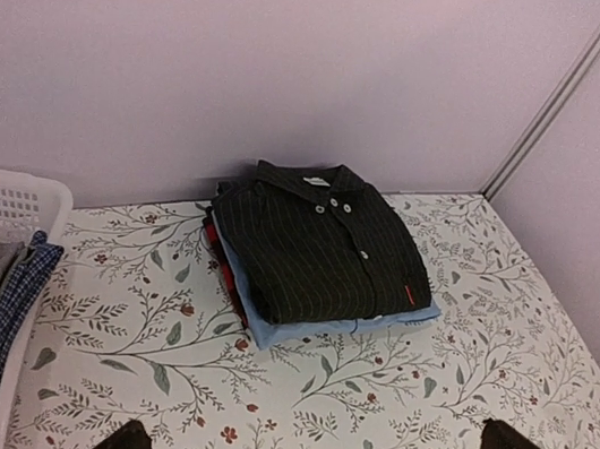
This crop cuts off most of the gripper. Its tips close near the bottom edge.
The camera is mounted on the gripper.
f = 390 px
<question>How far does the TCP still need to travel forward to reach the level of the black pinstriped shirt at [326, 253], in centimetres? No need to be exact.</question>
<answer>Approximately 33 centimetres.</answer>
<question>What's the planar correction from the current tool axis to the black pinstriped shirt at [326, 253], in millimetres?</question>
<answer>It's 12 millimetres right and 100 millimetres down.</answer>
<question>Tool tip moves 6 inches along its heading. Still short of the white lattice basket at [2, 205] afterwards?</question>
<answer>yes</answer>
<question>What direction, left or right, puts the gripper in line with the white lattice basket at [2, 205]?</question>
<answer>My answer: left.</answer>
